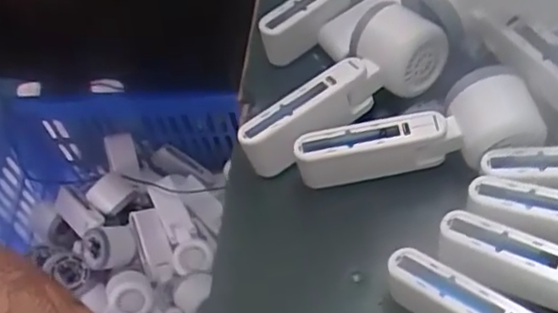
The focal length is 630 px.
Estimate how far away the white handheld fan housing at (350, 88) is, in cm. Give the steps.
Edge pixels: (257, 174), (434, 23)
Physical size ≈ 16.2 cm
Size in pixels = √((434 - 257)² + (174 - 23)²) = 233 px
Distance from the camera = focal length × physical size / size in pixels = 630 × 16.2 / 233 = 43.8 cm
